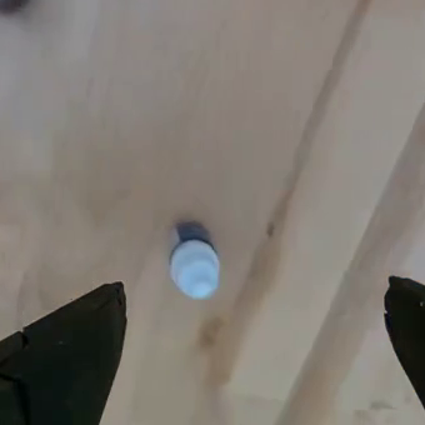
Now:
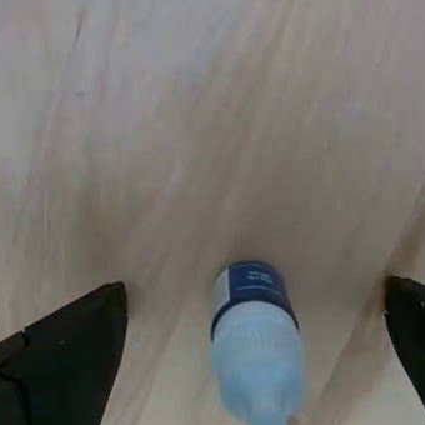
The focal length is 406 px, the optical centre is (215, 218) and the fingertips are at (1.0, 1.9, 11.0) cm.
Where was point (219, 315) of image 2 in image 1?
[173, 250]
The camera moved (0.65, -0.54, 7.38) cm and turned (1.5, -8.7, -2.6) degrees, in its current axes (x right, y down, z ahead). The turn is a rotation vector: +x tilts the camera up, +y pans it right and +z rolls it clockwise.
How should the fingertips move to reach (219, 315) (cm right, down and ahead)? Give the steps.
Same point in image 1: (173, 250)
Lens distortion: small
Corrected for the turn = (173, 250) rotated by (-1.5, 8.7, 2.6) degrees = (233, 260)
Shift in y = 260 − 315 = -55 px
Pixels from centre = 260 − 218 = 42 px
Depth = (focal length × move down − pixels from centre × move ahead) ÷ shift = (406 × (-0.54) − 42 × 7.38) ÷ (-55) = (-219.24 − 309.96) ÷ (-55) = -529.2 ÷ (-55) = 9.6 cm
Right of the camera = (x − centre x) × depth ÷ focal length = (219 − 215) × 9.6 ÷ 406 = 0.1 cm
Down from the camera = (y − centre y) × depth ÷ focal length = (315 − 218) × 9.6 ÷ 406 = 2.3 cm
Offset = (right, down, depth) − fingertips = (0.1, 2.3, 9.6) − (1.0, 1.9, 11.0) = (-0.9, 0.4, -1.4) cm
Would closing now pinch that exact spot? yes
